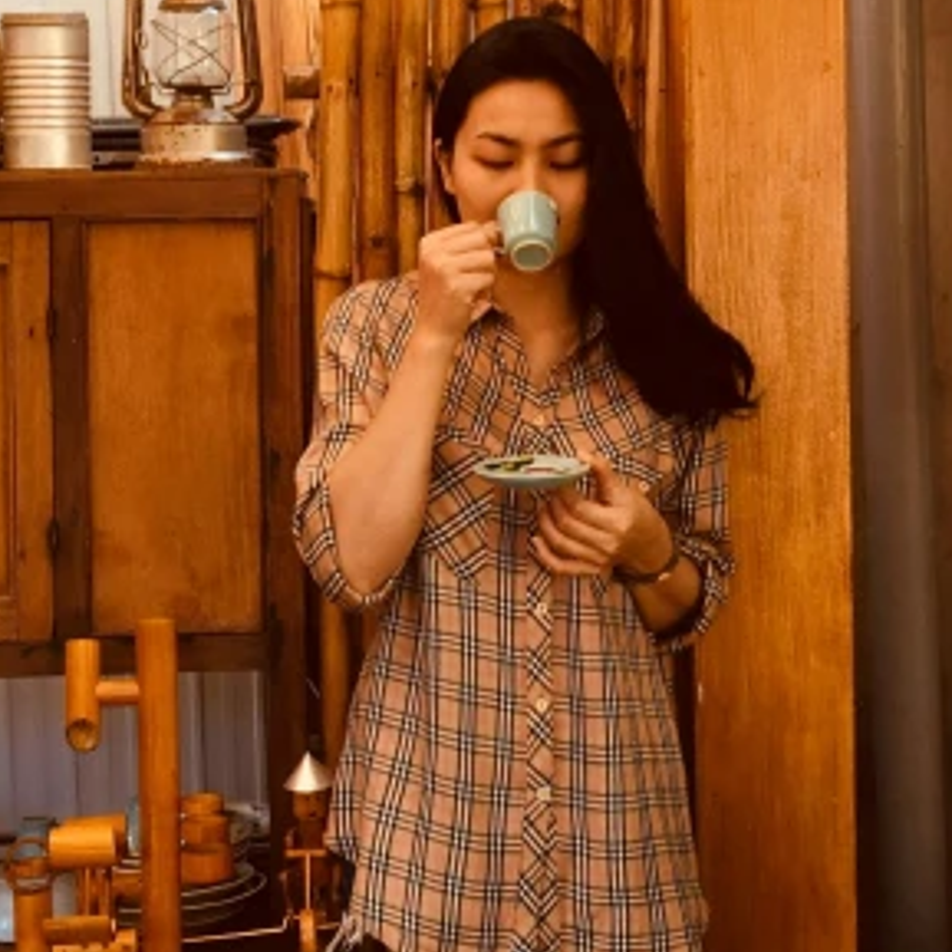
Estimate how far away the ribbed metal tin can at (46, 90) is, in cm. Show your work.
Edges: (45, 12), (47, 168)
Real span: about 24.9 cm
Span in pixels = sqrt((47 - 45)^2 + (168 - 12)^2) = 156 px
Focal length: about 2090 px
Distance from the camera = focal length * real span / span in pixels = 2090 * 24.9 / 156 = 333.6 cm
